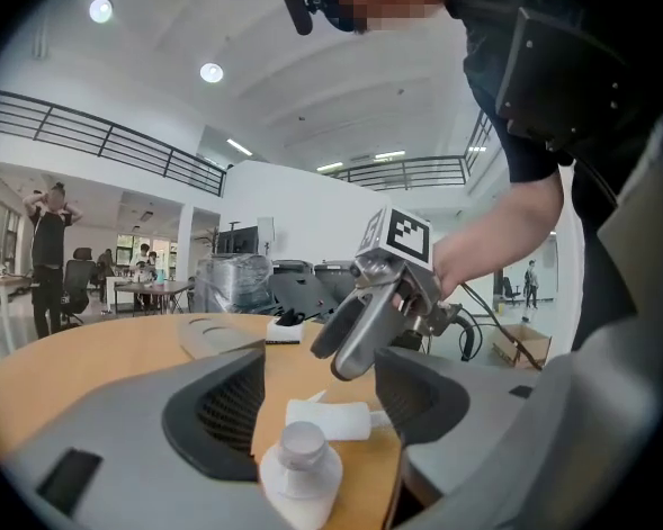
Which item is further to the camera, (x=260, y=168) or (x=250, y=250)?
(x=260, y=168)

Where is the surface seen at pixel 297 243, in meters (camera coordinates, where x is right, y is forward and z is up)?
(-0.621, 3.066, 0.397)

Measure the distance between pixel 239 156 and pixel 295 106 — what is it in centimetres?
293.9

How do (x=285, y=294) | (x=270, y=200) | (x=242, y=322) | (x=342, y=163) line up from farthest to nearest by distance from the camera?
(x=342, y=163) > (x=270, y=200) > (x=285, y=294) > (x=242, y=322)

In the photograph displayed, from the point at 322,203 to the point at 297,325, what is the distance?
2.73m

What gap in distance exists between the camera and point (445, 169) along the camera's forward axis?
3869 millimetres

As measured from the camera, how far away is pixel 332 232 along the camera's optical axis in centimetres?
284.4

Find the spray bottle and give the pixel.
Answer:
[302,478]

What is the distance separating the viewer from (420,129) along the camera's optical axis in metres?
4.80

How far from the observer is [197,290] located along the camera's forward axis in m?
1.37

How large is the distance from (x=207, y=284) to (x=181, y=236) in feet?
10.79

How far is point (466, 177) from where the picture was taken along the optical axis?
137.12 inches

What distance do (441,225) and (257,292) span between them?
17.446ft

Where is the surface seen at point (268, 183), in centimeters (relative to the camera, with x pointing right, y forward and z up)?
(-141.6, 347.6, 185.3)

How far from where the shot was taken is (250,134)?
4.72 meters

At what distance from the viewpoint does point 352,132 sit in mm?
5366

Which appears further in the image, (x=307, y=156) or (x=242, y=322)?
(x=307, y=156)

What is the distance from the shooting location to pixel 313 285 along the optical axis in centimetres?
135.6
